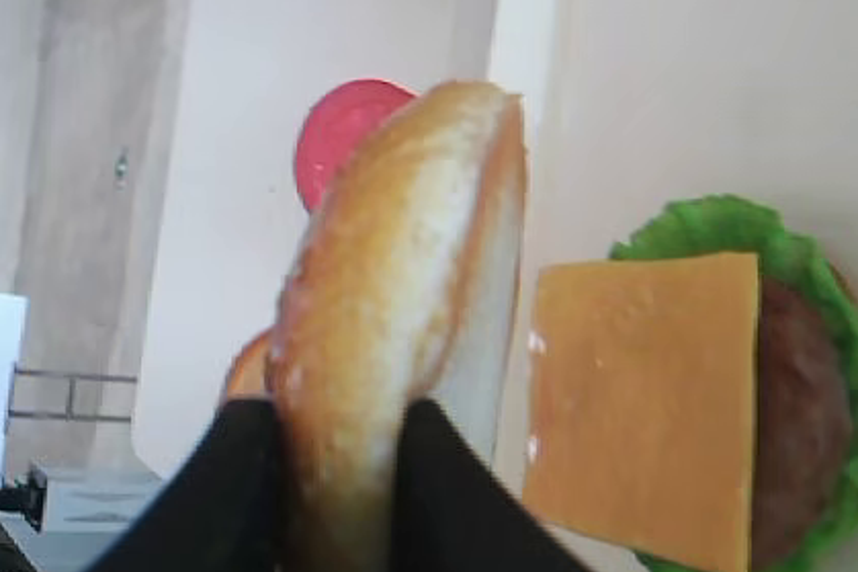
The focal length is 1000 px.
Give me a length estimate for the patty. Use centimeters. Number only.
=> 6.4
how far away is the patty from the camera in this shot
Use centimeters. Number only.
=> 26.1
